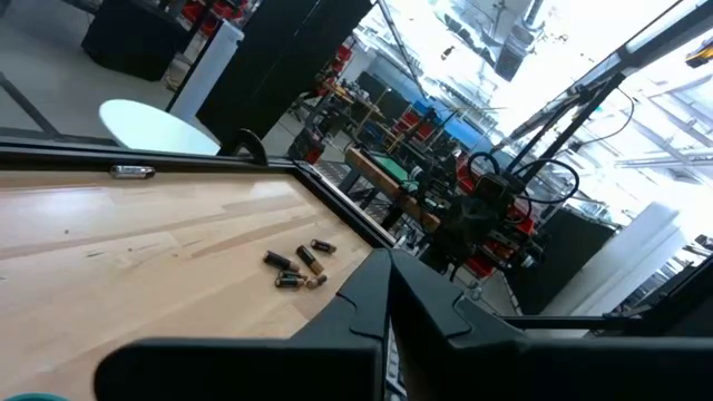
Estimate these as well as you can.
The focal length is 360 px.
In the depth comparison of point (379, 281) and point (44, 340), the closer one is point (379, 281).
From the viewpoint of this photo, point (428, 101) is 450.2 cm away.
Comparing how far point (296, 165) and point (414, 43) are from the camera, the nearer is point (296, 165).
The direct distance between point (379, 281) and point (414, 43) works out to 485.3 cm.
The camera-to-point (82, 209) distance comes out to 32.8 cm.
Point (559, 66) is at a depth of 400.2 cm.
